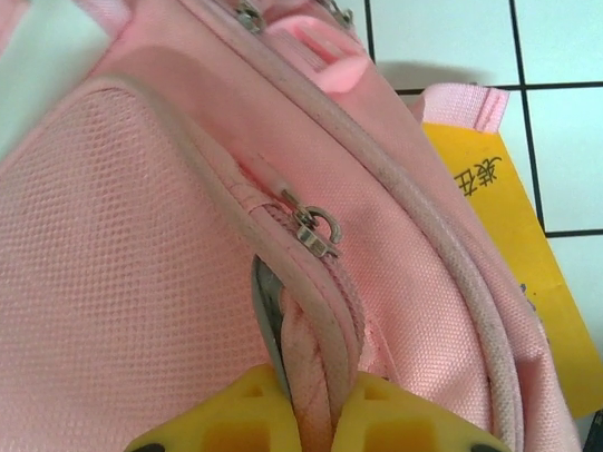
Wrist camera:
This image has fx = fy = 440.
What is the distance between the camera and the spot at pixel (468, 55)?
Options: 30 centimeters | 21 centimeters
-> 30 centimeters
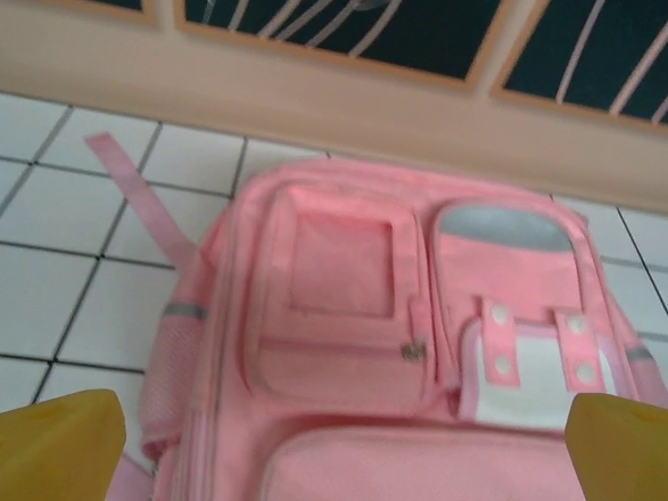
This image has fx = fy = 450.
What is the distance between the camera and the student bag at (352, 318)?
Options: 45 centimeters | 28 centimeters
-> 28 centimeters
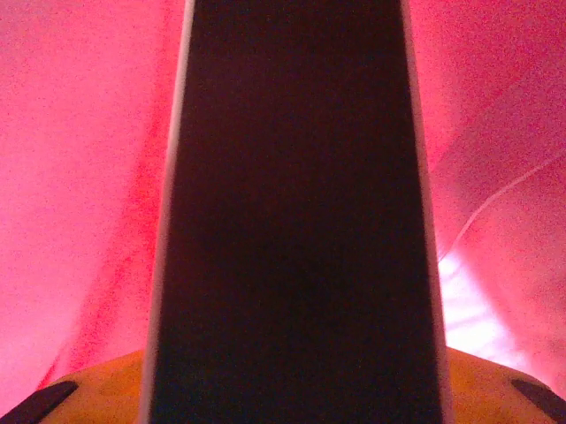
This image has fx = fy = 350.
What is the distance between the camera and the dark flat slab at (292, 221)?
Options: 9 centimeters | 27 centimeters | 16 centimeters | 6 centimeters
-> 6 centimeters
